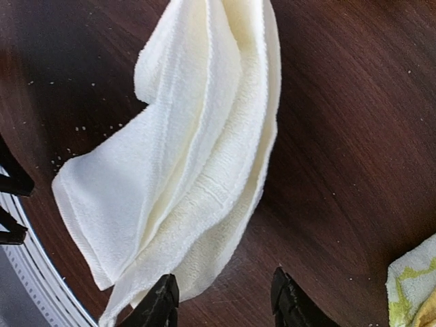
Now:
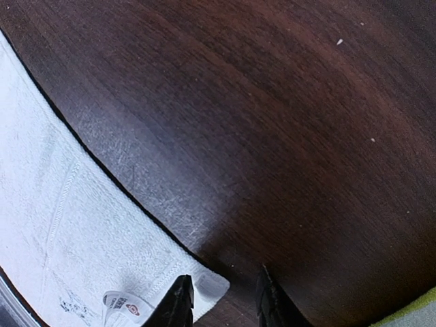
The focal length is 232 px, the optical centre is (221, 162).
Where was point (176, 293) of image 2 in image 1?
on the gripper
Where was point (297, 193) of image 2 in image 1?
[390, 140]
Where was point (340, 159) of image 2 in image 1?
[408, 125]
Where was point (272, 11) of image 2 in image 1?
[382, 50]
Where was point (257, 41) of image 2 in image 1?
[376, 63]
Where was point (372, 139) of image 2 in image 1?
[421, 119]
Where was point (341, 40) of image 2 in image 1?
[409, 71]
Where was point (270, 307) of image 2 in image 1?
on the gripper
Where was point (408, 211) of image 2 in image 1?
out of view
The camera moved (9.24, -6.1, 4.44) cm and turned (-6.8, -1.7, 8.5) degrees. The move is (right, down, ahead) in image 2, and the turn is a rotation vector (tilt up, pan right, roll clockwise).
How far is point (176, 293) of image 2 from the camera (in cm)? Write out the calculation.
Same point in image 1: it moves with the camera, so can't triangulate
Depth ≈ 7.4 cm
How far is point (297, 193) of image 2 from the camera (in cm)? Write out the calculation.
Same point in image 1: (390, 140)
Lens distortion: too large to triangulate
Depth ≈ 8.3 cm
